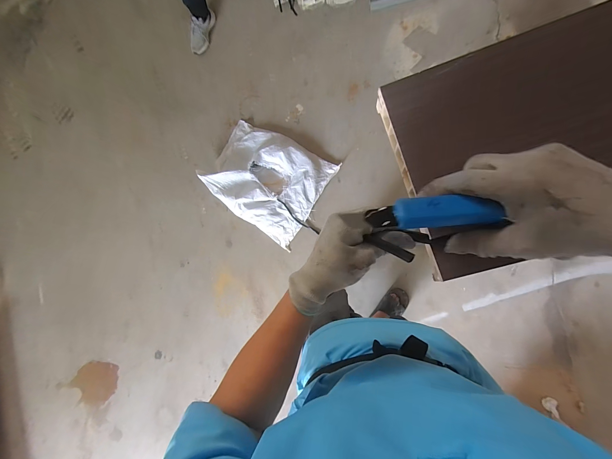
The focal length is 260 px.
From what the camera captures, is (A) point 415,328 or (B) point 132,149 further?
(B) point 132,149

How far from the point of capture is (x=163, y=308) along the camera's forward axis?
1.456 meters

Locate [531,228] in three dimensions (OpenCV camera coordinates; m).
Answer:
(0.168, -0.001, 0.196)

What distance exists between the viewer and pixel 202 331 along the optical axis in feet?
4.682

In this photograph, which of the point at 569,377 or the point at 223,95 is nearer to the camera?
the point at 569,377

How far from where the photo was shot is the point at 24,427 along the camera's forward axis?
5.256 feet

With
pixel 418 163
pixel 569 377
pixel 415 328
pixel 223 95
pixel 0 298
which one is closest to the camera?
pixel 418 163

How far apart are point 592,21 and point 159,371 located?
1.881m

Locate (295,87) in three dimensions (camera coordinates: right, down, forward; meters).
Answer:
(-0.054, -0.741, 1.378)

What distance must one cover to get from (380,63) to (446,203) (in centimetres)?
137.7

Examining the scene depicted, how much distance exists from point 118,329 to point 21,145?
121.7 cm

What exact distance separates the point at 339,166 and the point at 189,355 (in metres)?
1.286

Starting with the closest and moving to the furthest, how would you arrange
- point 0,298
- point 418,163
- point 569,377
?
point 418,163, point 569,377, point 0,298

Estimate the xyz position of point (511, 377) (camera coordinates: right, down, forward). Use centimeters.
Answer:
(83.0, 59.7, 106.3)

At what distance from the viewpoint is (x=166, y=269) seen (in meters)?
1.448

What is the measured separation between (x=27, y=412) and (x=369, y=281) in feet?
7.279

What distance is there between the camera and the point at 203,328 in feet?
4.653

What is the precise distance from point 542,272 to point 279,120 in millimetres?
1371

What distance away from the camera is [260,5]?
136.7 cm

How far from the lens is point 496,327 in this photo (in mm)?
1099

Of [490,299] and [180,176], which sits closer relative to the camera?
[490,299]

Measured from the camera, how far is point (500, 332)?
1094 mm

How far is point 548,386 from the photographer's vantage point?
1036mm
